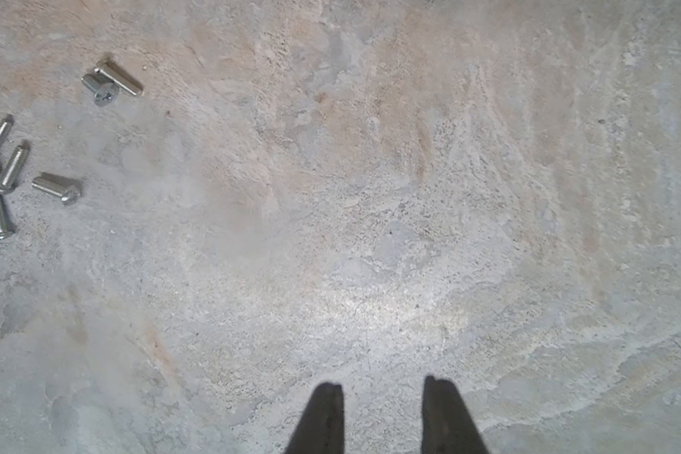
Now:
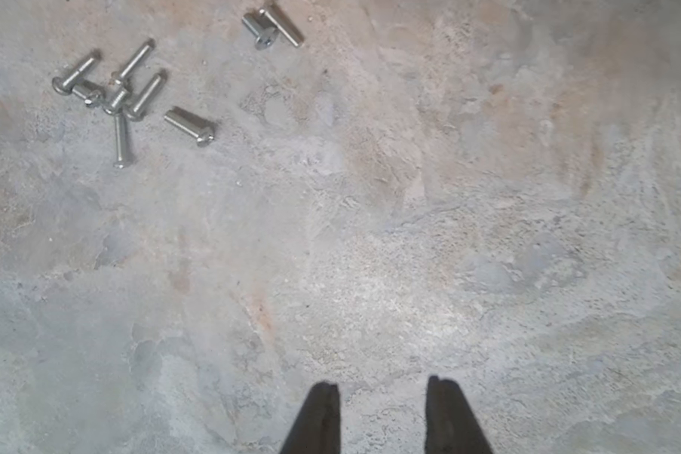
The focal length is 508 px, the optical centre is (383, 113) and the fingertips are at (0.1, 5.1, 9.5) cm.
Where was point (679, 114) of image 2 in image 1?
[488, 86]
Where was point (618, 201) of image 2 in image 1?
[452, 178]
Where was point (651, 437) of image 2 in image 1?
[533, 395]
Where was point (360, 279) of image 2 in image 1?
[238, 299]
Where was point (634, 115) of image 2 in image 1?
[449, 95]
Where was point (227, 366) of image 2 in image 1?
[136, 405]
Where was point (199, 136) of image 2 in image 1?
[64, 195]
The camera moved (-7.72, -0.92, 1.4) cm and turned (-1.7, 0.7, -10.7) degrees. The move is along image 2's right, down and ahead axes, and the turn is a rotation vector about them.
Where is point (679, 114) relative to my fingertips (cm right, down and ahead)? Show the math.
In image 1: (488, 86)
Lens distortion: small
With the camera's turn undone = (488, 86) rotated by (1.7, -0.7, 10.7) degrees = (486, 90)
Parallax in x = 486 − 679 = -193 px
Pixels from centre = 486 − 383 = 103 px
Depth = (focal length × move right − pixels from centre × move ahead) ÷ parallax = (508 × (-7.72) − 103 × 1.4) ÷ (-193) = (-3921.76 − 144.2) ÷ (-193) = -4065.96 ÷ (-193) = 21.1 cm
Right of the camera = (x − centre x) × depth ÷ focal length = (679 − 383) × 21.1 ÷ 508 = 12.3 cm
Down from the camera = (y − centre y) × depth ÷ focal length = (114 − 113) × 21.1 ÷ 508 = 0.0 cm
Offset = (right, down, depth) − fingertips = (12.3, 0.0, 21.1) − (0.1, 5.1, 9.5) = (12.2, -5.1, 11.6) cm
Between the fingers? no
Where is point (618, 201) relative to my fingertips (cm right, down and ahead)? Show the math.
In image 1: (452, 178)
Lens distortion: small
With the camera's turn undone = (452, 178) rotated by (1.7, -0.7, 10.7) degrees = (434, 174)
Parallax in x = 434 − 618 = -184 px
Pixels from centre = 434 − 383 = 51 px
Depth = (focal length × move right − pixels from centre × move ahead) ÷ parallax = (508 × (-7.72) − 51 × 1.4) ÷ (-184) = (-3921.76 − 71.4) ÷ (-184) = -3993.16 ÷ (-184) = 21.7 cm
Right of the camera ≈ 10.1 cm
Down from the camera ≈ 3.5 cm
Offset = (right, down, depth) − fingertips = (10.1, 3.5, 21.7) − (0.1, 5.1, 9.5) = (10.0, -1.6, 12.2) cm
Between the fingers? no
